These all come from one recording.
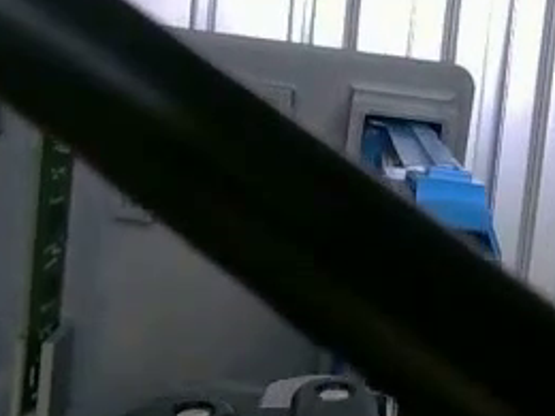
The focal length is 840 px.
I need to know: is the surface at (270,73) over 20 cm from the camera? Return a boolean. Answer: true
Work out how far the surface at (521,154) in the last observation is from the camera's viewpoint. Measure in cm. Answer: 33.4 cm
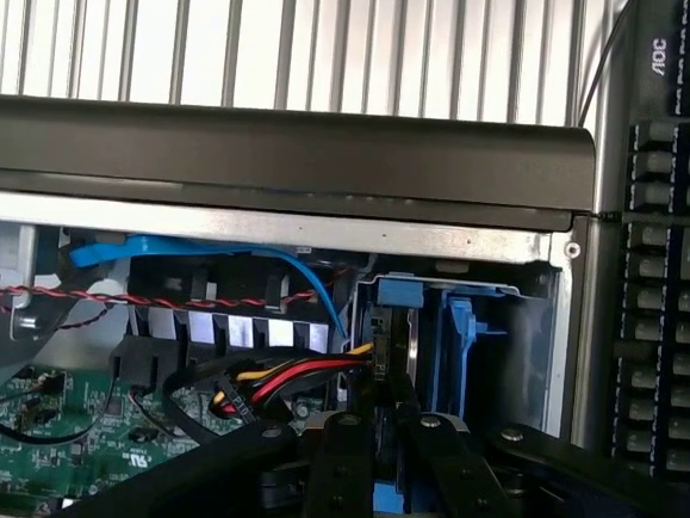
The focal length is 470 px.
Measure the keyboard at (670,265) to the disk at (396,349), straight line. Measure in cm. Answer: 21.0 cm
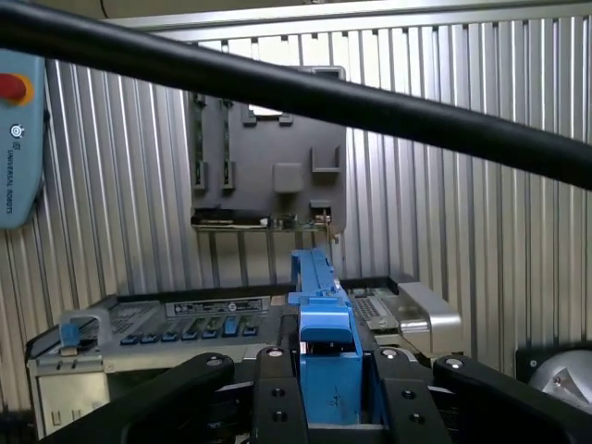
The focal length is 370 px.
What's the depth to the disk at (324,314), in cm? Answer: 12.7 cm
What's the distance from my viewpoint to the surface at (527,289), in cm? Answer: 51.7 cm
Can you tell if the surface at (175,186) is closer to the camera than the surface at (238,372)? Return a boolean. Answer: false
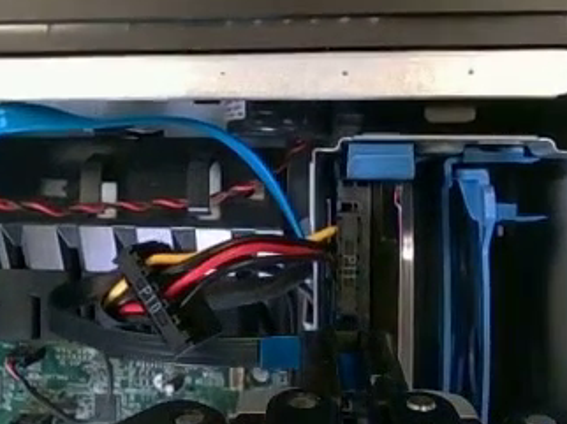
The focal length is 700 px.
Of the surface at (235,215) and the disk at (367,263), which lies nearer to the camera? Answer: the disk at (367,263)
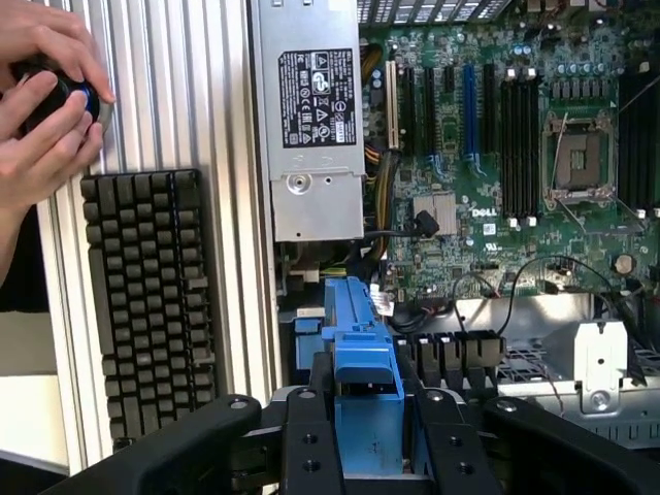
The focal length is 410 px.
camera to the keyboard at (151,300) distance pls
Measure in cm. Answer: 42.4 cm
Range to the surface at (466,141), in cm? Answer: 41.8 cm
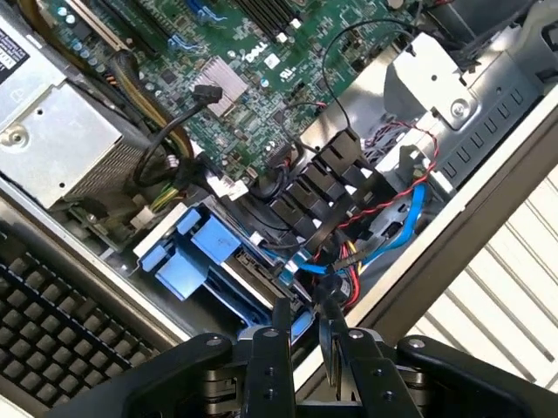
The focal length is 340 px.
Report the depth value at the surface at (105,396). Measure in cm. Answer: 7.6 cm
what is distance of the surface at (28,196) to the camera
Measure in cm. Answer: 20.1 cm
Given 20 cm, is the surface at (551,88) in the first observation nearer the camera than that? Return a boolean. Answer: false
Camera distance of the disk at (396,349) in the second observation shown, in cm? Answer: 17.5 cm
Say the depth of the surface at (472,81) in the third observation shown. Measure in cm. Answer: 48.6 cm
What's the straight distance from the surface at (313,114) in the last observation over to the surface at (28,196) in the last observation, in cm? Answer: 26.9 cm
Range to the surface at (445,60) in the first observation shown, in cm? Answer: 32.9 cm
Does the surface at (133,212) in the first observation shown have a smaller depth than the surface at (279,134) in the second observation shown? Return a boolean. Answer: false
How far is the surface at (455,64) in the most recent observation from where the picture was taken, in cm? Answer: 30.4 cm
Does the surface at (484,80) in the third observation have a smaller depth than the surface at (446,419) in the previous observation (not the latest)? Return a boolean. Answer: false
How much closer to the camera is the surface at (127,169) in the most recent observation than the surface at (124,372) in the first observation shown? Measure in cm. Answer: 9.1 cm
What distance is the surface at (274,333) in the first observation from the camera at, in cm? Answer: 35.2 cm
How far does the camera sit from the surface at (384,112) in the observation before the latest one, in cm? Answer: 42.0 cm
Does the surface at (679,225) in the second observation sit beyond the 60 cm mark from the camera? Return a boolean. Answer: false
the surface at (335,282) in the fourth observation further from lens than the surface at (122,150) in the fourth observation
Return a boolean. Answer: false
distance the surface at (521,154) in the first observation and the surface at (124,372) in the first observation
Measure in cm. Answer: 18.5 cm
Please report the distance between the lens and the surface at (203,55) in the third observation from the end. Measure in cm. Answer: 16.0 cm
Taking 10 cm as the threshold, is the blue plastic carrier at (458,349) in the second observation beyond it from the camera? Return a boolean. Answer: true
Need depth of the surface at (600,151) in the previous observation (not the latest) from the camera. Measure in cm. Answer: 42.6 cm
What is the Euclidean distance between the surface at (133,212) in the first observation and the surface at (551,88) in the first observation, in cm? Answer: 17.5 cm
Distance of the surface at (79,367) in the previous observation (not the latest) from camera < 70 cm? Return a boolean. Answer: true
